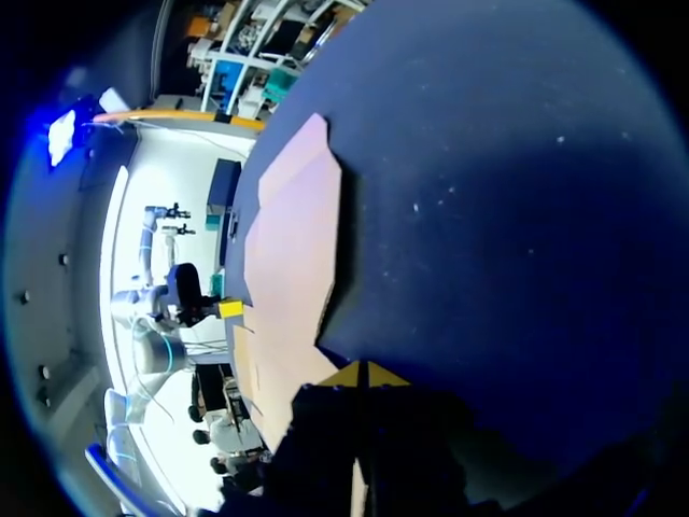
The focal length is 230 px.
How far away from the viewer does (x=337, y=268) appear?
0.125m

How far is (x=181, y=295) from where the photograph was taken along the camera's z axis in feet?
0.957

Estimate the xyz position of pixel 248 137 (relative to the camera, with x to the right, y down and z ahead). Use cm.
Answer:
(-171.4, -213.0, 264.6)

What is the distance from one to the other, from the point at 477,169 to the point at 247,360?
38.6cm

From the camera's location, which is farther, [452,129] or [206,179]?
[206,179]

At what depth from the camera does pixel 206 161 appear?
2416 mm

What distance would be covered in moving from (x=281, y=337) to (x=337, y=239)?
11.8 centimetres

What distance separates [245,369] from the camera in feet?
1.063

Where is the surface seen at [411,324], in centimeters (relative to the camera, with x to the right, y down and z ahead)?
(2.0, 1.8, 8.4)

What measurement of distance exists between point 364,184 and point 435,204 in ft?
0.153

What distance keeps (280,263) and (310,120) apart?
0.134m

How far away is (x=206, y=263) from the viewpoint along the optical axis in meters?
2.535

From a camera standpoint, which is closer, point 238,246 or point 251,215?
point 251,215

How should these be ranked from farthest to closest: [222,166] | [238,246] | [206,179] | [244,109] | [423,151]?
[206,179], [244,109], [222,166], [238,246], [423,151]

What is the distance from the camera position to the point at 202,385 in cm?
140.5

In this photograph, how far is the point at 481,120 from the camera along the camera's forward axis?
0.193 feet

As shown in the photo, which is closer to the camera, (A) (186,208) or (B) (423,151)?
(B) (423,151)

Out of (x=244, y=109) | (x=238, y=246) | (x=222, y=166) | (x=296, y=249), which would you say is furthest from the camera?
(x=244, y=109)

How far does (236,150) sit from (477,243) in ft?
12.664

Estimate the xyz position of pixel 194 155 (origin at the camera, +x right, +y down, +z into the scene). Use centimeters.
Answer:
(-244.3, -178.3, 228.0)

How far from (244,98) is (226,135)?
71.8cm

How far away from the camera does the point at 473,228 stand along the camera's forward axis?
6.5 centimetres

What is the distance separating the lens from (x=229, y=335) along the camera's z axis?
0.577 meters
